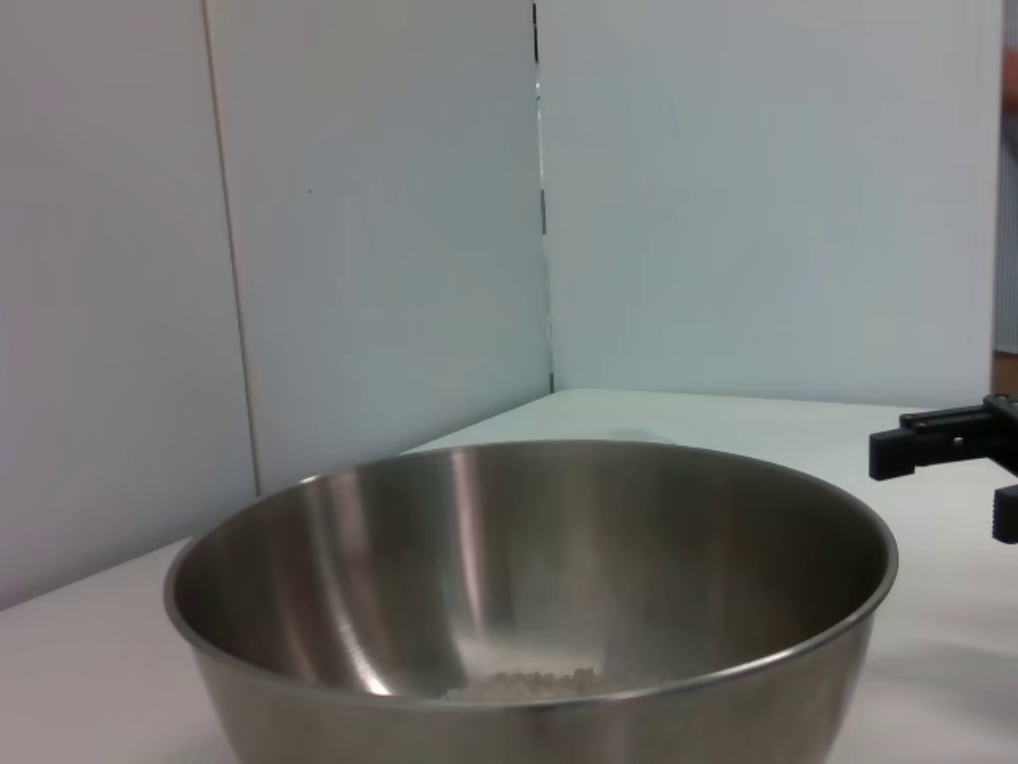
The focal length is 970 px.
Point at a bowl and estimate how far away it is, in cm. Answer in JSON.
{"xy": [479, 543], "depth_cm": 40.8}
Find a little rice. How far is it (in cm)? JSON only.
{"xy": [525, 686], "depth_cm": 38.5}
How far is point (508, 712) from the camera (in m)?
0.21
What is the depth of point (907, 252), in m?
0.81
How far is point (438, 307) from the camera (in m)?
0.84
